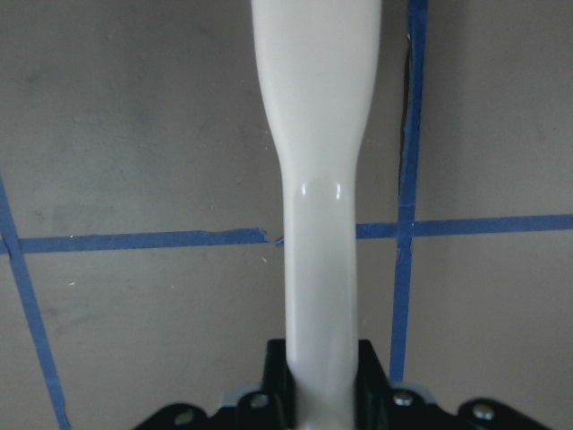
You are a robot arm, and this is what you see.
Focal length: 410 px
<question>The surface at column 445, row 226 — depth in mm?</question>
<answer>248 millimeters</answer>
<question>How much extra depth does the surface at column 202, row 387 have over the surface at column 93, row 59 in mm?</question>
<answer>75 millimeters</answer>
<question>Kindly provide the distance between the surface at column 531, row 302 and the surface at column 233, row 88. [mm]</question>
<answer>229 millimeters</answer>
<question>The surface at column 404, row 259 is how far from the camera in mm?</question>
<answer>256 millimeters</answer>
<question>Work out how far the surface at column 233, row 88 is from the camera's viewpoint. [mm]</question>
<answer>221 millimeters</answer>
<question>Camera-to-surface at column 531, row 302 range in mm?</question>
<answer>267 millimeters</answer>
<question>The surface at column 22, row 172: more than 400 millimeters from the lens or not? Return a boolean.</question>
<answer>False</answer>
